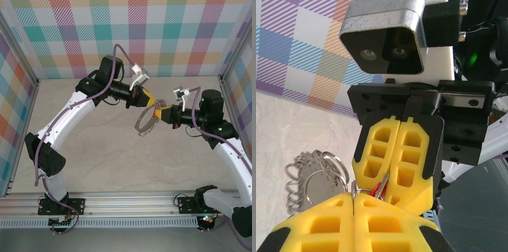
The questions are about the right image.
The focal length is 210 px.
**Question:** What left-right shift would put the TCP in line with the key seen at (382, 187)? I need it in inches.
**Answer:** Around 0.6 inches to the right.

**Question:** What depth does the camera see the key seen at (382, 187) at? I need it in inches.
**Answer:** The camera is 4.6 inches from the key seen at (382, 187).

